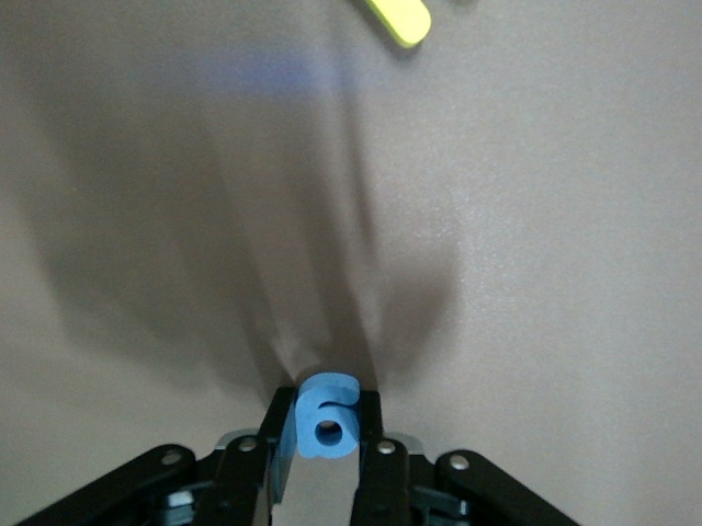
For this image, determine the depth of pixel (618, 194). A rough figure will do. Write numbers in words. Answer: Thirteen centimetres
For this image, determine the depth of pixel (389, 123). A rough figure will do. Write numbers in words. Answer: Twelve centimetres
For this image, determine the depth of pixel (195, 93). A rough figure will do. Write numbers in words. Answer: Twelve centimetres
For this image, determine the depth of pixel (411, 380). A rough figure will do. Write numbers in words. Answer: Fifteen centimetres
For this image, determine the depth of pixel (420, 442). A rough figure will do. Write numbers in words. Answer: Sixteen centimetres
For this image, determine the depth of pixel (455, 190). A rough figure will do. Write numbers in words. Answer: Thirteen centimetres
